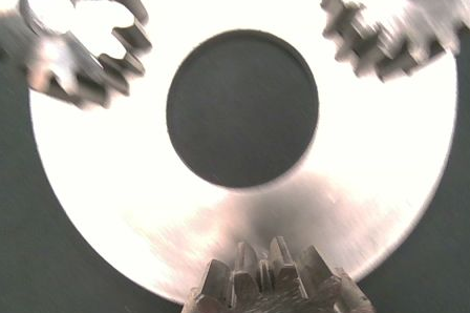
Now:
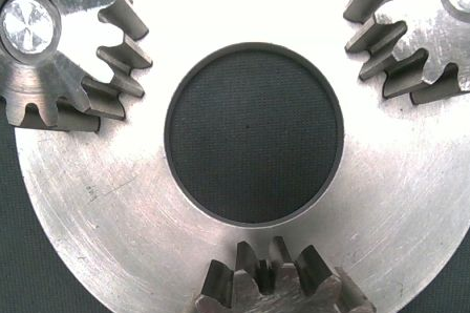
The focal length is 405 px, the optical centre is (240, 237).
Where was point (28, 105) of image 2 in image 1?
[50, 75]
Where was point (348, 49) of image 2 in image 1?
[325, 33]
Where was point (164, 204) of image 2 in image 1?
[164, 170]
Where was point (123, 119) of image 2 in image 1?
[125, 92]
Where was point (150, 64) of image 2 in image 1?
[151, 45]
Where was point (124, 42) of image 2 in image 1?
[134, 24]
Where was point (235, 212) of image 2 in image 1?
[227, 179]
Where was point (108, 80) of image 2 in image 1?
[121, 56]
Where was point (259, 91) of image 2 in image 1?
[247, 72]
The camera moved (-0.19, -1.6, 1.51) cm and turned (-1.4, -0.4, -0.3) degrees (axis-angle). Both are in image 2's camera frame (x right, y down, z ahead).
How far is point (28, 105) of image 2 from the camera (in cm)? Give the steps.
Same point in image 1: (50, 75)
Lens distortion: small
With the camera's turn undone = (50, 75) rotated by (1.4, 0.4, 0.3) degrees = (52, 63)
Parallax in y = 63 − 105 = -42 px
Pixels from centre = 63 − 237 = -174 px
Depth = (focal length × move down − pixels from centre × move ahead) ÷ parallax = (405 × (-1.6) − (-174) × 1.51) ÷ (-42) = (-648 − (-262.74)) ÷ (-42) = -385.26 ÷ (-42) = 9.2 cm
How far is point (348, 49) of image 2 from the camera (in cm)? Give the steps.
Same point in image 1: (325, 33)
Lens distortion: small
With the camera's turn undone = (325, 33) rotated by (1.4, 0.4, 0.3) degrees = (330, 21)
Parallax in y = 21 − 49 = -28 px
Pixels from centre = 21 − 237 = -216 px
Depth = (focal length × move down − pixels from centre × move ahead) ÷ parallax = (405 × (-1.6) − (-216) × 1.51) ÷ (-28) = (-648 − (-326.16)) ÷ (-28) = -321.84 ÷ (-28) = 11.5 cm
